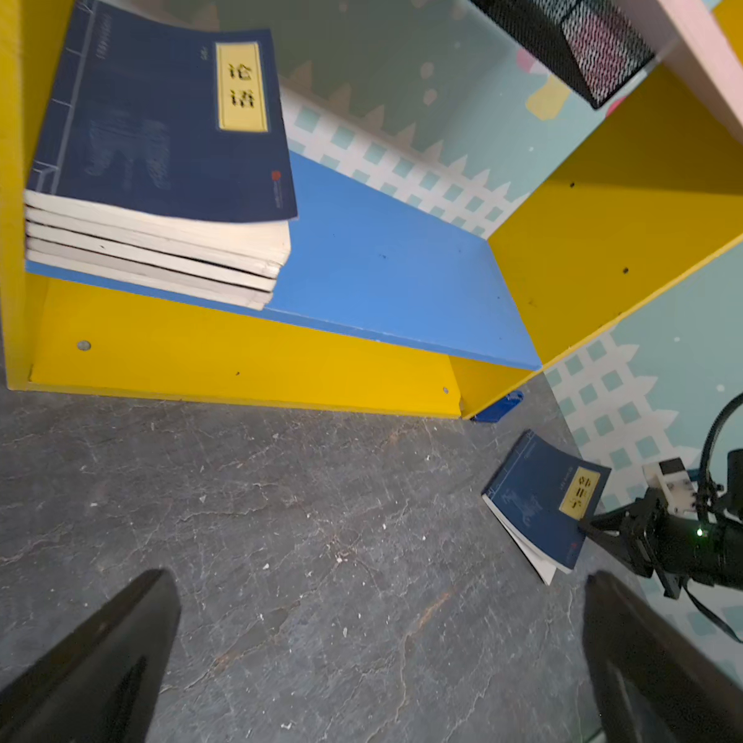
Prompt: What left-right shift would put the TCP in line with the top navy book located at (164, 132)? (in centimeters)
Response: 12.5 centimeters left

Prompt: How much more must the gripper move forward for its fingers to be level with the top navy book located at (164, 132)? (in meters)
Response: approx. 0.215 meters

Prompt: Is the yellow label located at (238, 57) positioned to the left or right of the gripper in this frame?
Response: left

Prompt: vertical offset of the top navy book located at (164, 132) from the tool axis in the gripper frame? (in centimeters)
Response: 9.0 centimeters up

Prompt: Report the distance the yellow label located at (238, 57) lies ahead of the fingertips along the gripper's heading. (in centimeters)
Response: approx. 29.9 centimeters

